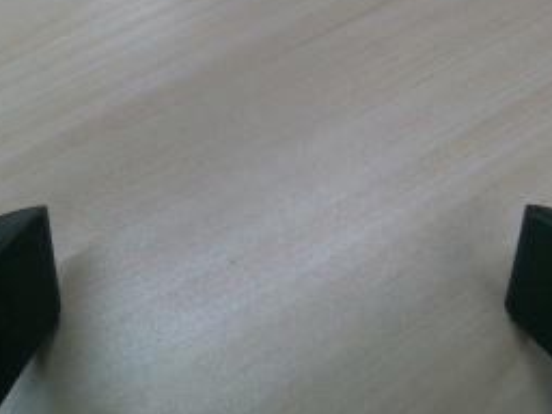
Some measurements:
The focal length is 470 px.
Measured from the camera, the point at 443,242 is 12 centimetres away.
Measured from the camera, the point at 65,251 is 11 centimetres away.
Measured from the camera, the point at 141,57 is 13 centimetres away.
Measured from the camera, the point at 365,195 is 12 centimetres away.
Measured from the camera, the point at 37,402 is 10 centimetres away.
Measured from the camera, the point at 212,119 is 12 centimetres away.
